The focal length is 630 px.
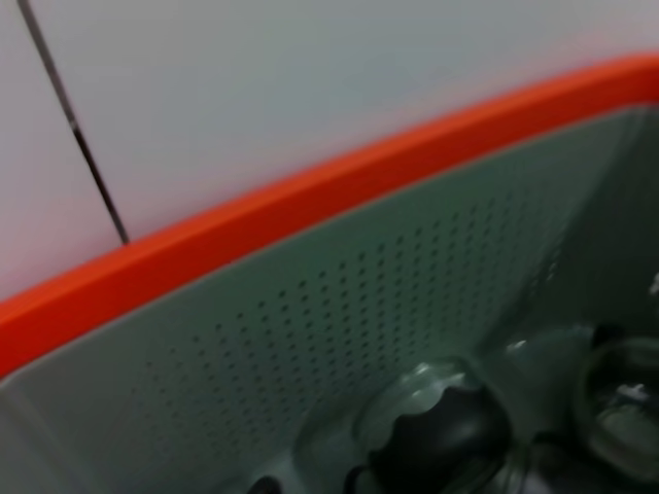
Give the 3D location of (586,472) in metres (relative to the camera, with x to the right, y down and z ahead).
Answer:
(0.134, 0.113, 0.322)

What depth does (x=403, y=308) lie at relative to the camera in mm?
328

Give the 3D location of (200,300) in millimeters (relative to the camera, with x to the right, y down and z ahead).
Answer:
(-48, 19, 247)

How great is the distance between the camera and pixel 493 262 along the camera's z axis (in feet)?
1.106

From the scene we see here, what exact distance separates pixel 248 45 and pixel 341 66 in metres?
0.037

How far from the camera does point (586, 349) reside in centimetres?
39.3

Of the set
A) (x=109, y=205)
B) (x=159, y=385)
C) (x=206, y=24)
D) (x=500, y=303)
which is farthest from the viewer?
(x=500, y=303)

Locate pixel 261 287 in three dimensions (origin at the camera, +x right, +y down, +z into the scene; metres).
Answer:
(-0.026, 0.015, 0.261)

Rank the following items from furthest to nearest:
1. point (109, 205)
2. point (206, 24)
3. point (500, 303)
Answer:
point (500, 303) → point (109, 205) → point (206, 24)

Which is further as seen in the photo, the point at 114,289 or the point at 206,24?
the point at 114,289

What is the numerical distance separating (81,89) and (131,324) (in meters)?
0.090

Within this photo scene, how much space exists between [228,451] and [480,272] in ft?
0.540

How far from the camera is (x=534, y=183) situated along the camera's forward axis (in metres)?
0.306

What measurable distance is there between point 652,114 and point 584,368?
0.477 ft

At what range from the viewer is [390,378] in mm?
373

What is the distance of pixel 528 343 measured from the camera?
0.401 m

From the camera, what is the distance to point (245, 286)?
0.838 feet

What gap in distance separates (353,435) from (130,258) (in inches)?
8.00

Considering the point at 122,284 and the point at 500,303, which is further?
the point at 500,303

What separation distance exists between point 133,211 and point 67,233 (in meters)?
0.023

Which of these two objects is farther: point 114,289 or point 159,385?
point 159,385

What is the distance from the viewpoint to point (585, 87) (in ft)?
0.912

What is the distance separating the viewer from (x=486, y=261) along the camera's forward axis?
334 millimetres
